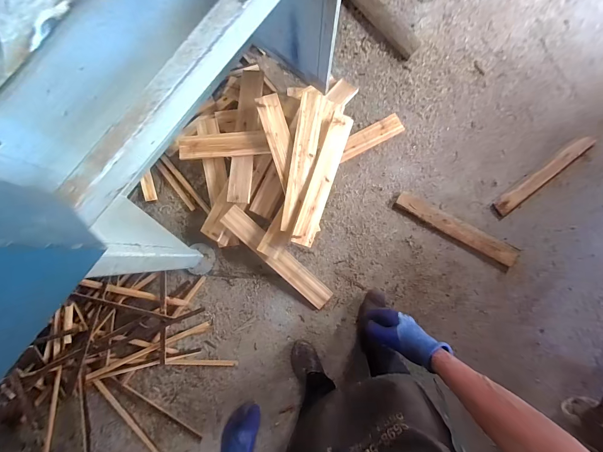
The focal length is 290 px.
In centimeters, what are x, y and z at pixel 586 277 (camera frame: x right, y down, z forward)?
(111.7, 20.0, 113.8)

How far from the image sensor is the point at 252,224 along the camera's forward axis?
1.079 metres

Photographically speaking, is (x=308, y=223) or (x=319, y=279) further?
(x=319, y=279)

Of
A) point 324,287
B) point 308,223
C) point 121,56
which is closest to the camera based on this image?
point 121,56

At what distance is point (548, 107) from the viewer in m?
1.209

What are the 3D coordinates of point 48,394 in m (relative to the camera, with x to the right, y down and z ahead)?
(-0.873, 0.581, 1.002)

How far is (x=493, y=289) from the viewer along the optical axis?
1.131 meters

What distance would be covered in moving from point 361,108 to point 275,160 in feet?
1.566

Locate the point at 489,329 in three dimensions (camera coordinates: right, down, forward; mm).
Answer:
(716, 394, 1105)

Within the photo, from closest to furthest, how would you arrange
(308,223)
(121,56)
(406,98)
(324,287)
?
(121,56) → (308,223) → (324,287) → (406,98)

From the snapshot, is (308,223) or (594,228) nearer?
(308,223)

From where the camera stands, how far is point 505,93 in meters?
1.211

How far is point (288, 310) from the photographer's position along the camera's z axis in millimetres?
1116

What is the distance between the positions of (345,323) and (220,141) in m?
0.834

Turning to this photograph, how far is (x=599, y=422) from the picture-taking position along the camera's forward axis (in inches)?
35.47

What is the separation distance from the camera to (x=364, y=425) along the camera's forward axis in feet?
1.923

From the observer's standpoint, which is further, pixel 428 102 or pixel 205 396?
pixel 428 102

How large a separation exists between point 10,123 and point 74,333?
75.5 centimetres

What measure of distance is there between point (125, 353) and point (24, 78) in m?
0.908

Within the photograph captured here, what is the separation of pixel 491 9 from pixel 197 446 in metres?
2.117

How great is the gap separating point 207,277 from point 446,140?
1.119 meters

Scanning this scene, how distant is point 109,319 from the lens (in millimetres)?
1054

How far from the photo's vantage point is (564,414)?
1.017 metres
